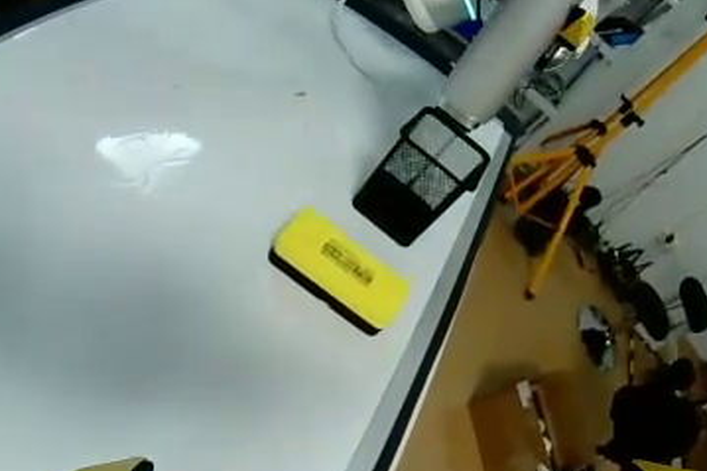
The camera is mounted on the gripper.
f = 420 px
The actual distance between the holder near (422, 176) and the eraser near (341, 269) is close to 106 mm.
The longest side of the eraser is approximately 112 mm.
